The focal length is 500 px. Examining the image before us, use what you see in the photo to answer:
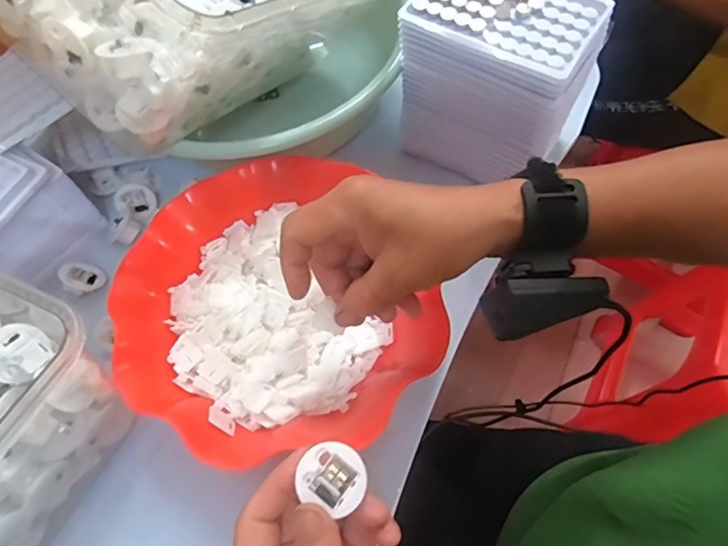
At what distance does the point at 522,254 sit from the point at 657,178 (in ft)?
0.265

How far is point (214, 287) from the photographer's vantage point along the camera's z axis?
0.379 m

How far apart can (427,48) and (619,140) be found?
595 millimetres

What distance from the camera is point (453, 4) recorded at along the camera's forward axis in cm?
35.8

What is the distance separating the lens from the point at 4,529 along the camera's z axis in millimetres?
287

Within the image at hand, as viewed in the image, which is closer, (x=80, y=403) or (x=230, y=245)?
(x=80, y=403)

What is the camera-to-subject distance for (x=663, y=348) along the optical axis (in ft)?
3.579

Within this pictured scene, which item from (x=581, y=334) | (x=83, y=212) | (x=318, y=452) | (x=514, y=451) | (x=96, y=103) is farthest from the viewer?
(x=581, y=334)

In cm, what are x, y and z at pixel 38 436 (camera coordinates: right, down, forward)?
(-17.7, 8.9, 28.6)

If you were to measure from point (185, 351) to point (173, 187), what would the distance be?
18.2 cm

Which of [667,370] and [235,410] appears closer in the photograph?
[235,410]

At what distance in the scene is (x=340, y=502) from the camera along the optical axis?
0.232 m

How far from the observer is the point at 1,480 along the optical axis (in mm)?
282

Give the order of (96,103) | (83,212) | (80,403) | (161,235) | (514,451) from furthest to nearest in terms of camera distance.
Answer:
(514,451)
(83,212)
(161,235)
(96,103)
(80,403)

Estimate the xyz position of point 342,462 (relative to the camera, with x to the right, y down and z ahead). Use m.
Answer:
(-0.010, 0.091, 0.244)

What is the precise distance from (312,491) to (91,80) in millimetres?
280

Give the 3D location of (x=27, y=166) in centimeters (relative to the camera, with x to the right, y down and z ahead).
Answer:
(-24.3, -7.7, 37.7)

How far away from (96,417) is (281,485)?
15.5 cm

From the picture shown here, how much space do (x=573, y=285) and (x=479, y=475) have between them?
0.298 meters

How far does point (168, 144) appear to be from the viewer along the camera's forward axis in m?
0.371

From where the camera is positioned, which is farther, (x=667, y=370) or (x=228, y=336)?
(x=667, y=370)

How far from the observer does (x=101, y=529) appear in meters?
0.346

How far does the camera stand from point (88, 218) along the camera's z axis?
17.23 inches
